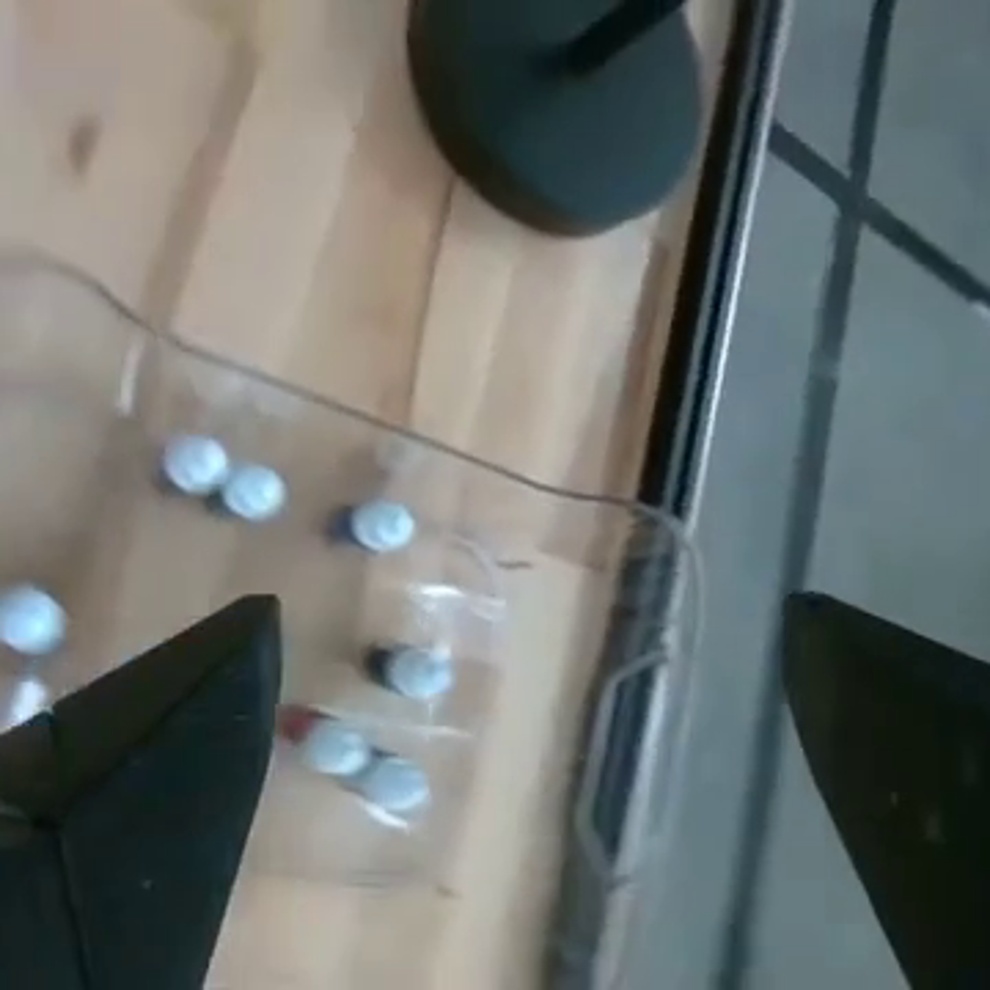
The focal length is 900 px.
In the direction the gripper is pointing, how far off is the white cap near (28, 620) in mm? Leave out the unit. 135
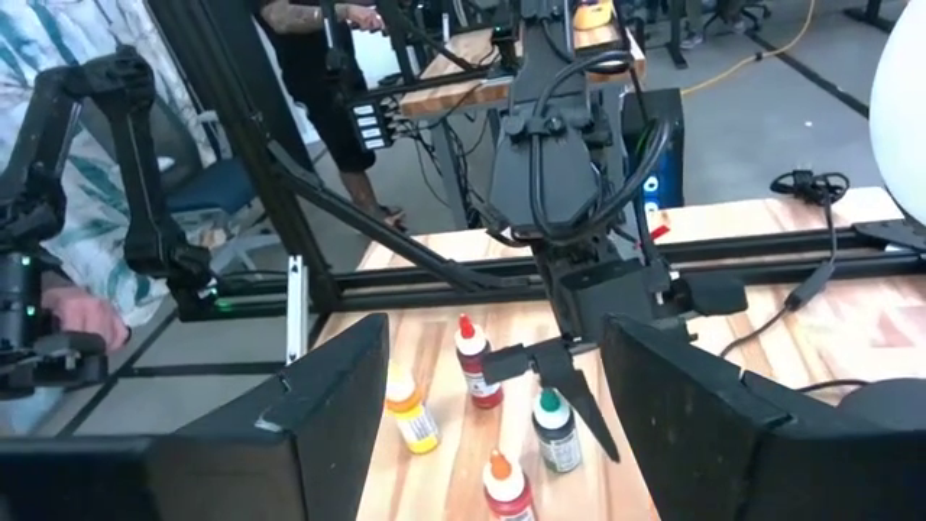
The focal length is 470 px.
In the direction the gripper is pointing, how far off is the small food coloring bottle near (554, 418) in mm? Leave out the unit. 210
